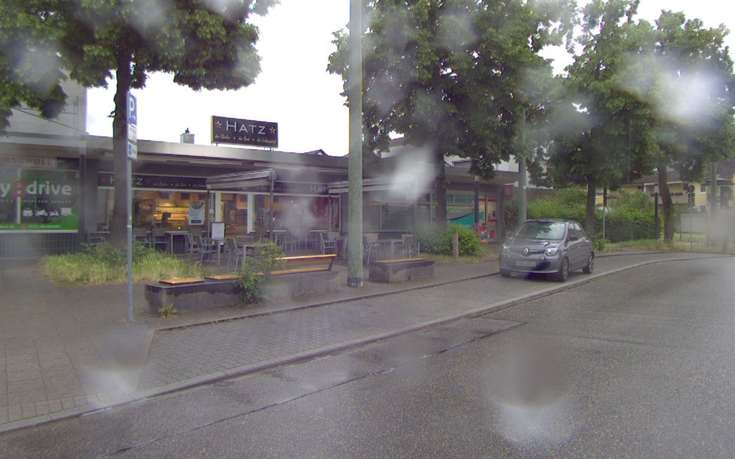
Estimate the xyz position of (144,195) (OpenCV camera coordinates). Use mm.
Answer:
(-10734, -1578, 24546)

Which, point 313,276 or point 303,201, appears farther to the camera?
point 303,201

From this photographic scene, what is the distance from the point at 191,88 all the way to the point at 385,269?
27.9 feet

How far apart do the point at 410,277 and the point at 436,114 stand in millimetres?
9281

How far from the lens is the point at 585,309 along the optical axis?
947 centimetres

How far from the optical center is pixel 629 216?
1468 inches

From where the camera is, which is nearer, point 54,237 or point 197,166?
point 54,237

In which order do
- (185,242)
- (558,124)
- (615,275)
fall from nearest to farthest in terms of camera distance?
(615,275) < (185,242) < (558,124)

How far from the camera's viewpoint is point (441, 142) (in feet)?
64.0

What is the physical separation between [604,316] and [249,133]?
15.3 m

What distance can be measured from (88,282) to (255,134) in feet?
36.0

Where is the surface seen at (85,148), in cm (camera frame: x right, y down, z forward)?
(-950, -262, 1694)

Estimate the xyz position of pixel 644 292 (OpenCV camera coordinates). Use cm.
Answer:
(570, 124, 1153)

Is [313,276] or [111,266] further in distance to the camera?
[111,266]

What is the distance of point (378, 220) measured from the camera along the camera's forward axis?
2579cm

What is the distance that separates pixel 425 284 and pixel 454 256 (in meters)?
6.06

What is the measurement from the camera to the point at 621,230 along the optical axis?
36.5m

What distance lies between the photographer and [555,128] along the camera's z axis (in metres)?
24.4

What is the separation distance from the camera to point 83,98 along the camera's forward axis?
17291 millimetres

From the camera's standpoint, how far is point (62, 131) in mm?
15958

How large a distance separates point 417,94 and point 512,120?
517 centimetres

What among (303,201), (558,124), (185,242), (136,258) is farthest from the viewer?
(303,201)

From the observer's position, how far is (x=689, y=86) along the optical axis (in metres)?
29.0
